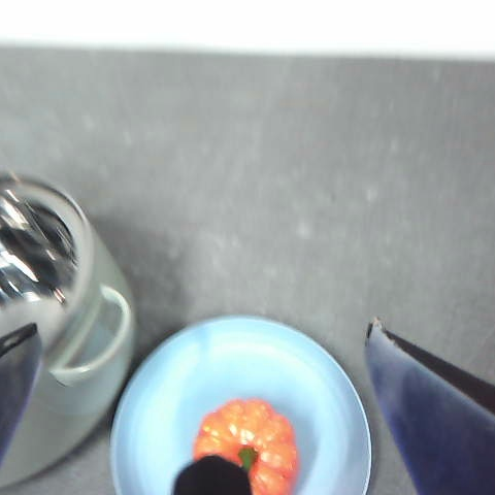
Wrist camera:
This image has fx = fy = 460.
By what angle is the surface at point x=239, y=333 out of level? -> roughly 46°
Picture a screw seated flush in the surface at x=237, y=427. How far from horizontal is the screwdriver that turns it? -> roughly 88°
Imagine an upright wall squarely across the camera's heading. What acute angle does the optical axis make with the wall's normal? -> roughly 53°
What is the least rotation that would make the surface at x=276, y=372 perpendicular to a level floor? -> roughly 79°
